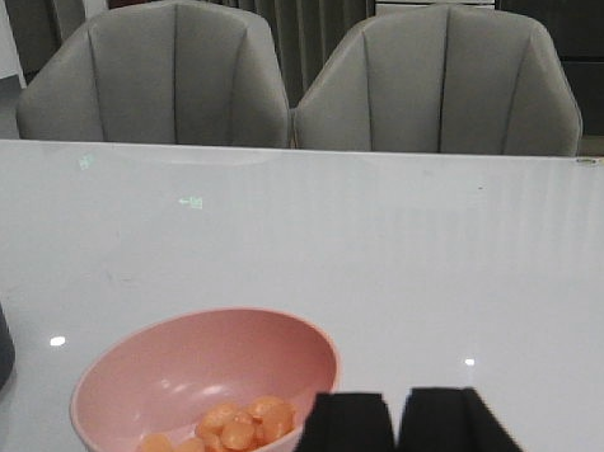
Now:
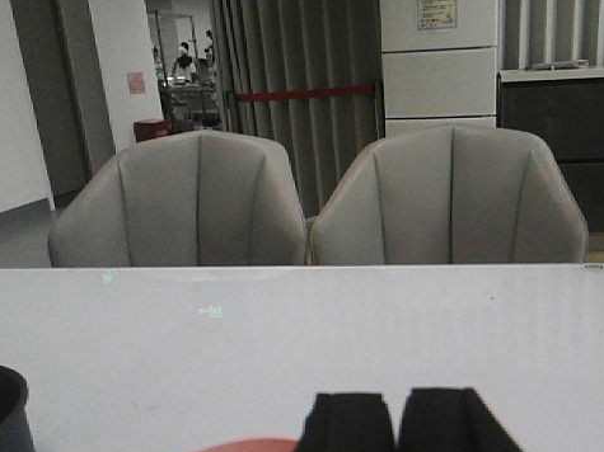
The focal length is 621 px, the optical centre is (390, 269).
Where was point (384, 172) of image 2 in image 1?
[374, 52]
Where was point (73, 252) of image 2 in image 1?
[42, 124]
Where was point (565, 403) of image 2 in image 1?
[547, 290]
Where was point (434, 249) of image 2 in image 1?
[422, 139]
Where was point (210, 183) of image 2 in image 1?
[187, 56]
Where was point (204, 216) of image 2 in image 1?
[181, 93]
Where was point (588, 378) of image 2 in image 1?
[571, 268]
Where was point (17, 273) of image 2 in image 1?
out of view
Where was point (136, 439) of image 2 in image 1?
[111, 309]
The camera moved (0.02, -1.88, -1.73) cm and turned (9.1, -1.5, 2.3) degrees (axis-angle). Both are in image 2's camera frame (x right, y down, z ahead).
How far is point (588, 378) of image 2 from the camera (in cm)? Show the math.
In image 1: (571, 268)
Lens distortion: small
Without the rotation = (571, 268) rotated by (-9.1, 1.5, -2.3) degrees = (593, 360)
Shift in y = 360 - 378 = -18 px
Pixels from centre = 360 - 269 = 91 px
Depth = (focal length × move down - pixels from centre × move ahead) / shift = (621 × (-1.88) - 91 × (-1.73)) / (-18) = (-1167.48 - (-157.43)) / (-18) = -1010.05 / (-18) = 56.1 cm
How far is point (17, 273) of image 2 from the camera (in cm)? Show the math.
In image 1: out of view, so can't triangulate
Depth by eye ≈ 97.5 cm
